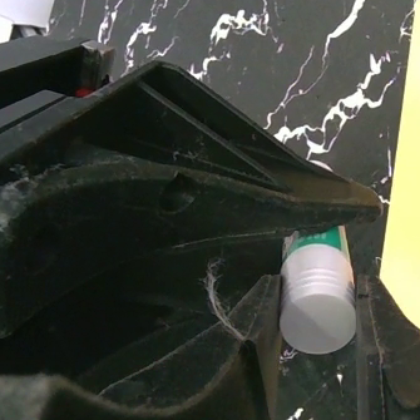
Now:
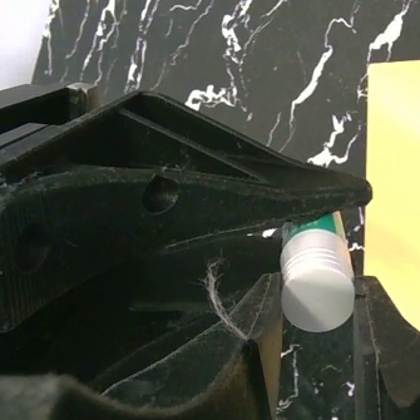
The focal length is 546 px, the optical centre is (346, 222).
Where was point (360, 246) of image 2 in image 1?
[385, 200]
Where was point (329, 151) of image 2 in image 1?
[362, 93]
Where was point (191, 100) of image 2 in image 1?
[220, 26]
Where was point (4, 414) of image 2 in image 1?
on the gripper
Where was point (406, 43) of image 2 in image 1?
out of view
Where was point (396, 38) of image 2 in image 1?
out of view
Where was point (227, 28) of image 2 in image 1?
out of view
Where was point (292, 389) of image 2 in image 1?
hidden
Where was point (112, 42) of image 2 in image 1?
out of view
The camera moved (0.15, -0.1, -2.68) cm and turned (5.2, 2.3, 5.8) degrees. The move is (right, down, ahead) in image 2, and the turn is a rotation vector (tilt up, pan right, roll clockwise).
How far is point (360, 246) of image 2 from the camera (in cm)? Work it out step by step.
Match in image 1: (385, 200)
Lens distortion: small
Without the rotation = (385, 200) rotated by (-5.2, -2.3, -5.8) degrees = (363, 247)
Shift in x = 363 - 360 = 3 px, too small to triangulate
Depth ≈ 37.8 cm
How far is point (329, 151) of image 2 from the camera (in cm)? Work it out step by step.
Match in image 1: (362, 93)
Lens distortion: small
Without the rotation = (362, 93) rotated by (-5.2, -2.3, -5.8) degrees = (330, 144)
Shift in y = 144 - 151 = -7 px, too small to triangulate
Depth ≈ 38.5 cm
